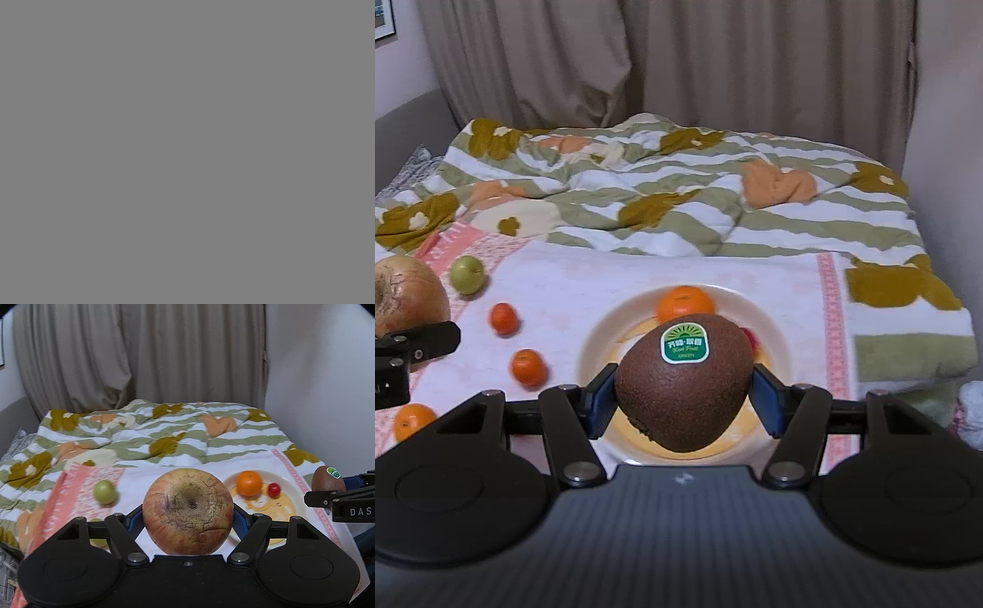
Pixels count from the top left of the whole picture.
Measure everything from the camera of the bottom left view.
> Could you figure out which of the big cracked apple at pixel 188,512 and the white cloth at pixel 137,481 is farther away?
[1] the big cracked apple [2] the white cloth
[2] the white cloth
> Could you figure out which of the spot at pixel 183,511 and the small red fruit at pixel 274,489 is farther away?
[1] the small red fruit at pixel 274,489 [2] the spot at pixel 183,511
[1] the small red fruit at pixel 274,489
> Could you figure out which of the spot at pixel 177,539 and the spot at pixel 184,326 is farther away?
[1] the spot at pixel 177,539 [2] the spot at pixel 184,326
[2] the spot at pixel 184,326
> Could you figure out which of the spot at pixel 260,355 and the spot at pixel 200,425 is farther away?
[1] the spot at pixel 260,355 [2] the spot at pixel 200,425
[1] the spot at pixel 260,355
